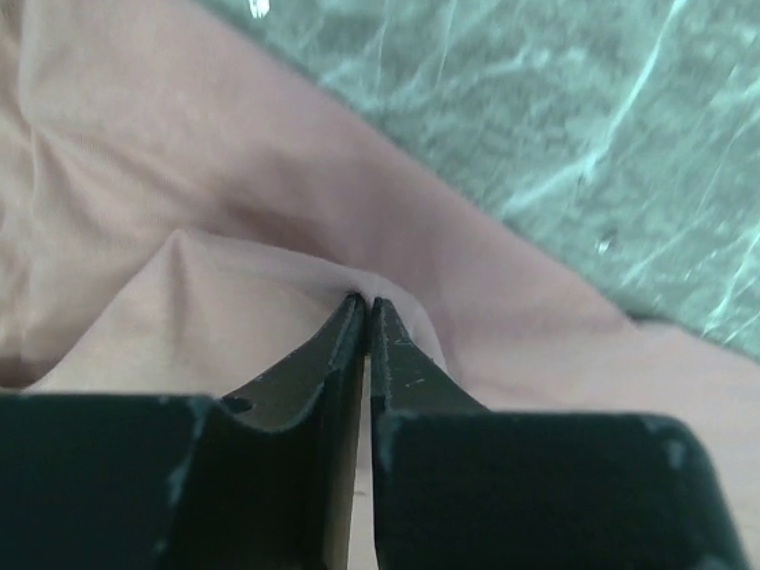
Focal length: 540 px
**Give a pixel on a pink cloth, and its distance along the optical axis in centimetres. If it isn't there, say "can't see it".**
(160, 187), 19 cm

